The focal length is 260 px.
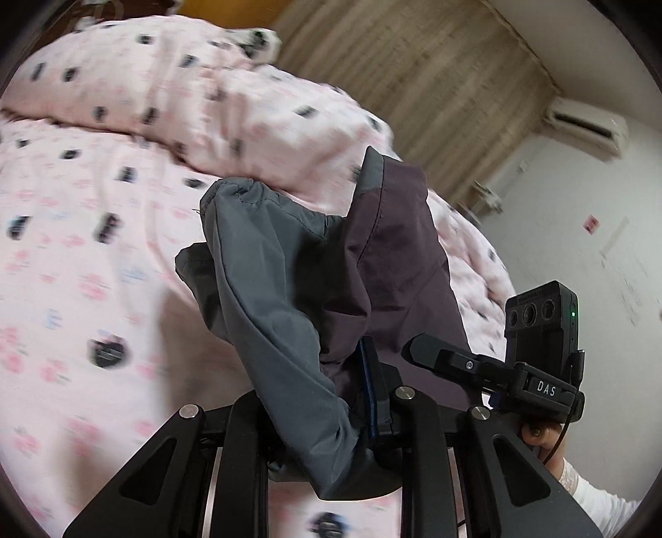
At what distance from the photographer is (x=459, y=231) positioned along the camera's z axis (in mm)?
636

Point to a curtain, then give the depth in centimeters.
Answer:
(414,83), 147.5 centimeters

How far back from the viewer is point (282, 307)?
8.2cm

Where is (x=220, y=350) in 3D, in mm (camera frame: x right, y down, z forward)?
(-92, 58, 189)

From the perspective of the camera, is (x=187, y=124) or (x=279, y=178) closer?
(x=187, y=124)

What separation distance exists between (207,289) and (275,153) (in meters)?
0.322

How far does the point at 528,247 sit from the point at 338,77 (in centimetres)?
194.2

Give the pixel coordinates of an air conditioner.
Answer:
(584, 128)

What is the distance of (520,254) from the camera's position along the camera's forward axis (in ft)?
5.059

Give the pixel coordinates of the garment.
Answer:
[331, 290]

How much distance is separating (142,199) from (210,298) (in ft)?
0.800

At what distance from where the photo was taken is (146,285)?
179 millimetres

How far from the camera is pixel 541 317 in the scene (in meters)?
0.143

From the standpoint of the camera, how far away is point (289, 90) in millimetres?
346

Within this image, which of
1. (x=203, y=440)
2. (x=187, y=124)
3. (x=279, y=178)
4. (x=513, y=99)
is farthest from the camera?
(x=513, y=99)

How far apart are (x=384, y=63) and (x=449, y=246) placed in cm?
174.5

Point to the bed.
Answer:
[83,290]

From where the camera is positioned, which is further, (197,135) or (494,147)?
(494,147)

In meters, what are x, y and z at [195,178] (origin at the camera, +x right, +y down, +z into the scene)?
(-0.209, -0.155, 0.328)

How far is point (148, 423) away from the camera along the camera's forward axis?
0.365 ft

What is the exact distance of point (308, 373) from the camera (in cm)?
7.5
